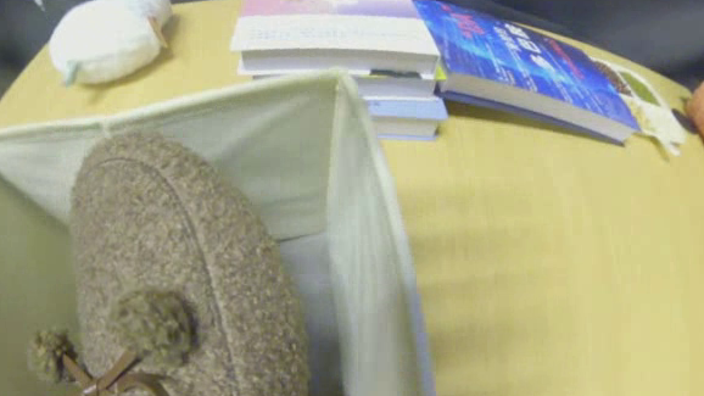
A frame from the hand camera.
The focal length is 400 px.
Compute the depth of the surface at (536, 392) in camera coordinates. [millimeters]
~243 millimeters
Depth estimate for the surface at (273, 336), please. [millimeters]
~100 millimeters
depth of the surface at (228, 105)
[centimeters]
~14.5 centimeters
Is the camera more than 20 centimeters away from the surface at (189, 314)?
nope
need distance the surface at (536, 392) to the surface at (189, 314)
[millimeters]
~268 millimeters
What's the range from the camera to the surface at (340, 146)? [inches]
~6.6 inches
